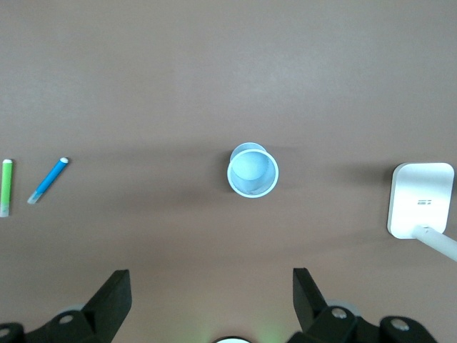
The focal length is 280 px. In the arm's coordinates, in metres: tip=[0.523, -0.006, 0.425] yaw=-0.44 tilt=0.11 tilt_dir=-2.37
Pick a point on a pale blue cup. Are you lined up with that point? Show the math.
Pale blue cup: pixel (253, 171)
Going straight down, the gripper lands at: (229, 165)
Gap right in the image ≈ 0.046 m
Gap up in the image ≈ -0.030 m
Image right, in the arm's axes = (cos(yaw), sin(yaw)) = (cos(-0.44), sin(-0.44)) = (0.905, -0.426)
Image up, in the arm's axes = (-sin(yaw), cos(yaw)) = (0.426, 0.905)
Move = gap right × image right + gap up × image up = 0.046 × (0.905, -0.426) + (-0.030) × (0.426, 0.905) = (0.029, -0.047) m
New position = tip + move = (0.523, -0.006) + (0.029, -0.047) = (0.552, -0.053) m
Distance to move = √(0.029² + (-0.047)²) = 0.055 m
Lined up (within 0.02 m)? 0.055 ≥ 0.02, so no
